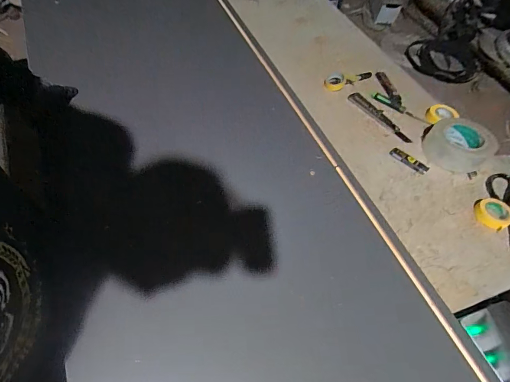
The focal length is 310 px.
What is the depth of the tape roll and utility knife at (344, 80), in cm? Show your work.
Edge pixels: (324, 87), (371, 71)
Actual size across the view ≈ 12.7 cm
Apparent size = √((371 − 324)² + (87 − 71)²) = 50 px
Distance = focal length × actual size / apparent size = 310 × 12.7 / 50 = 78.7 cm
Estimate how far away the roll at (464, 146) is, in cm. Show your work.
Edge pixels: (421, 146), (498, 146)
Actual size across the view ≈ 16.6 cm
Apparent size = 498 − 421 = 77 px
Distance = focal length × actual size / apparent size = 310 × 16.6 / 77 = 66.8 cm
